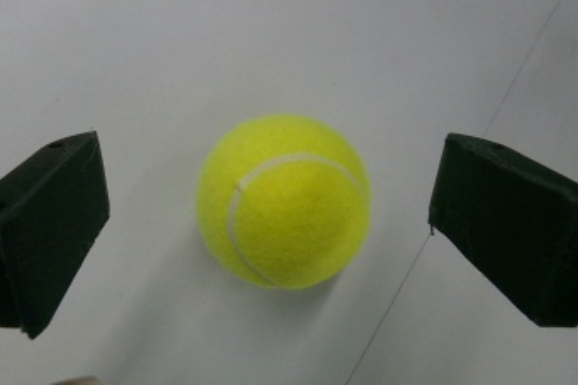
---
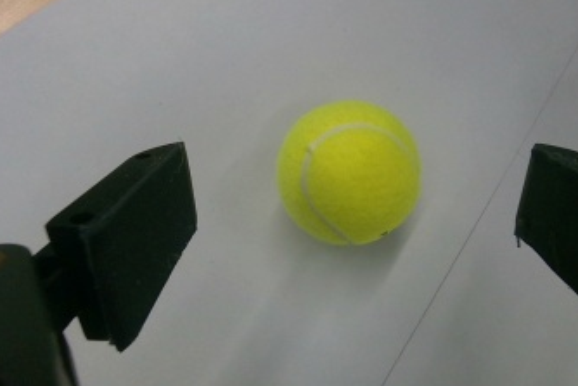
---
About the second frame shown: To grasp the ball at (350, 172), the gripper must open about 6.1 cm.
